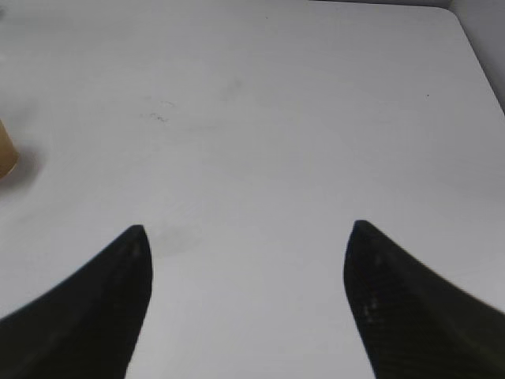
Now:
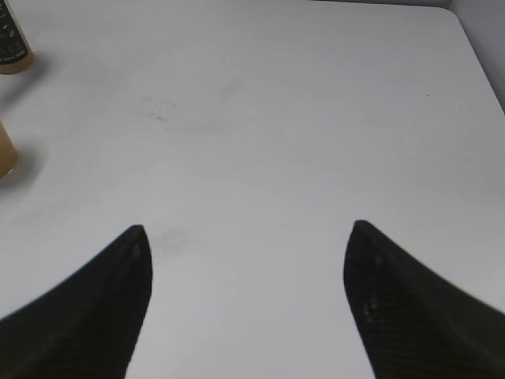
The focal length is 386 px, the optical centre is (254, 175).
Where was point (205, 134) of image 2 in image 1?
[203, 130]
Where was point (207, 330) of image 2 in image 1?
[203, 326]
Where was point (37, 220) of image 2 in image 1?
[32, 215]
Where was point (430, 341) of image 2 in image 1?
on the gripper
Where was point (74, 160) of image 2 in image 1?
[70, 155]
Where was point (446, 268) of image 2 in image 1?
[444, 265]
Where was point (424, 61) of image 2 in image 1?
[423, 58]
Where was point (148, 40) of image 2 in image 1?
[146, 36]
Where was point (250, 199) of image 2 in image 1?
[247, 195]
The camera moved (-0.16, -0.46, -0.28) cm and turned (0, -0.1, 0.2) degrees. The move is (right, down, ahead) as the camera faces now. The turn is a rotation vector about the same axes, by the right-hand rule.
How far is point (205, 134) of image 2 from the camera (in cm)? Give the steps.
Match in image 1: (203, 130)
Lens distortion: small
Without the rotation = (203, 130) rotated by (0, 0.1, -0.2) degrees = (204, 130)
Shift in y = 130 - 134 = -4 px, too small to triangulate
Estimated depth ≈ 44.2 cm
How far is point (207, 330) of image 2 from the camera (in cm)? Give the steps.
Match in image 1: (203, 326)
Lens distortion: small
Without the rotation = (203, 326) rotated by (0, 0.1, -0.2) degrees = (204, 326)
Shift in y = 326 - 330 = -4 px, too small to triangulate
Estimated depth ≈ 31.1 cm
